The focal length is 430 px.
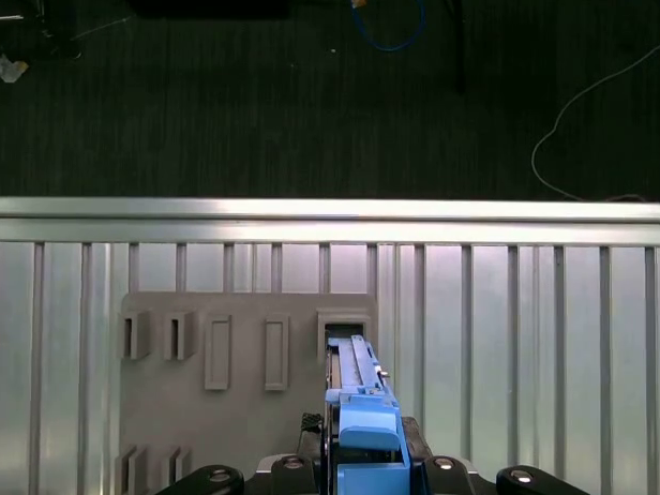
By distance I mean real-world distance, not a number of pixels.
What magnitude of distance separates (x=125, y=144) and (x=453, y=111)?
0.905m

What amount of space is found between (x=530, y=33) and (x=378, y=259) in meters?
1.173

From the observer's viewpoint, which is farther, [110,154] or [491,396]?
[110,154]

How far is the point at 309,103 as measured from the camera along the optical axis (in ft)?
3.822

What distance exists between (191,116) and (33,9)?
46.7cm

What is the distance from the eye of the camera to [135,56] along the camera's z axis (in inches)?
45.75

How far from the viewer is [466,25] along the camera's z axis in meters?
1.191

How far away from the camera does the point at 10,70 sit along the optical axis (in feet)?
3.826

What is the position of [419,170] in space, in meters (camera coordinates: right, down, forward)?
(0.245, -0.210, 1.162)

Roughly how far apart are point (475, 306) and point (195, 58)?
3.624ft

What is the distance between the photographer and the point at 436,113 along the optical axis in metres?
1.173

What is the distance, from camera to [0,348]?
347 millimetres

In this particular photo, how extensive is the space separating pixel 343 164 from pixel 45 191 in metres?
0.816

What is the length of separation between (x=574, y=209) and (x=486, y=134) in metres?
0.896

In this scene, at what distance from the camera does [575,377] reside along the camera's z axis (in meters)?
0.353

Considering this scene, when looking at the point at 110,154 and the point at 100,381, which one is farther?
the point at 110,154

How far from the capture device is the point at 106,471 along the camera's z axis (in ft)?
1.134

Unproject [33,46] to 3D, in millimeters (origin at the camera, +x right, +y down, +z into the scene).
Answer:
(-814, -552, 1165)

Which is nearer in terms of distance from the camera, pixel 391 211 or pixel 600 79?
pixel 391 211

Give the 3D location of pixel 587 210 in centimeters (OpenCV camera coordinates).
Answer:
(21.9, -3.1, 35.6)

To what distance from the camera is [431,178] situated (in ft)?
3.813
